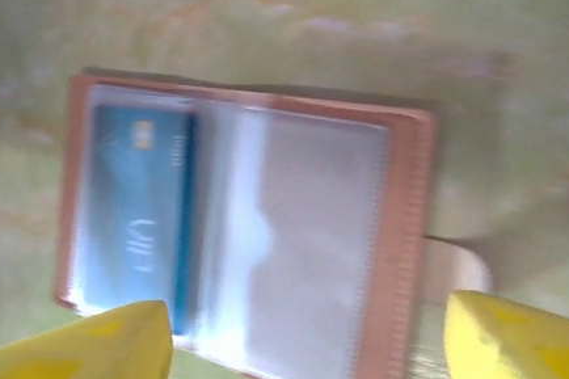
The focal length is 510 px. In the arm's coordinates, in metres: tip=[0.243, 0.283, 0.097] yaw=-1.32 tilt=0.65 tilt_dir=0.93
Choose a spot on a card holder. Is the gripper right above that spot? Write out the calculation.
Card holder: at (281, 253)
Where the gripper would land: (416, 242)
Error right in the picture ~ -0.049 m
Error up in the picture ~ -0.007 m
Picture right, in the arm's axes = (cos(yaw), sin(yaw)) = (cos(-1.32), sin(-1.32)) = (0.248, -0.969)
Picture up, in the arm's axes = (-sin(yaw), cos(yaw)) = (0.969, 0.248)
Move = error right * picture right + error up * picture up = -0.049 * (0.248, -0.969) + (-0.007) * (0.969, 0.248) = (-0.019, 0.046) m
New position = tip + move = (0.243, 0.283) + (-0.019, 0.046) = (0.224, 0.329) m
Distance to move = sqrt((-0.019)**2 + 0.046**2) = 0.050 m
Lined up (within 0.02 m)? 0.050 >= 0.02, so no
